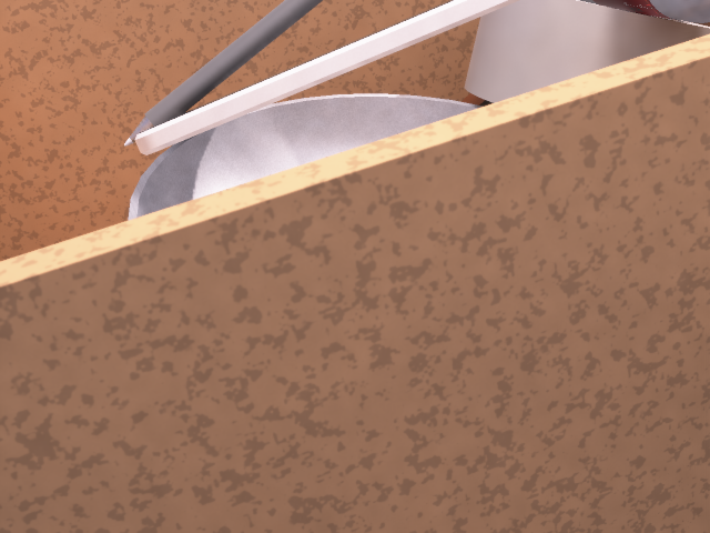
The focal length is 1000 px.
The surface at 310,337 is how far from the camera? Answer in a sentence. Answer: The surface at 310,337 lies at roughly 23.6 centimetres from the camera.
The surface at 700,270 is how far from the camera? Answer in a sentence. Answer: The surface at 700,270 lies at roughly 26.7 centimetres from the camera.
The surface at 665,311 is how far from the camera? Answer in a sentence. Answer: The surface at 665,311 lies at roughly 27.0 centimetres from the camera.
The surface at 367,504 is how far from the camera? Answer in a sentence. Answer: The surface at 367,504 lies at roughly 26.7 centimetres from the camera.
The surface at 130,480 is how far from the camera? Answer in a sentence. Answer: The surface at 130,480 lies at roughly 23.8 centimetres from the camera.
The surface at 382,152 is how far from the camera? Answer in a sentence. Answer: The surface at 382,152 lies at roughly 22.5 centimetres from the camera.
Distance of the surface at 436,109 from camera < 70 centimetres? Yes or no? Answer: yes
